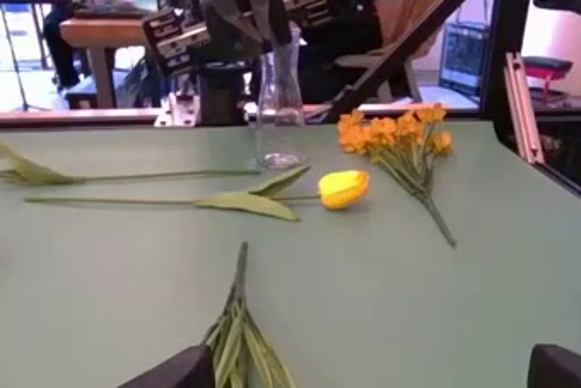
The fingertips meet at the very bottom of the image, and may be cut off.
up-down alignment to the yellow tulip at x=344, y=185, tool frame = Down 4.0 cm.
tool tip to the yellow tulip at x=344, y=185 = 41.4 cm.
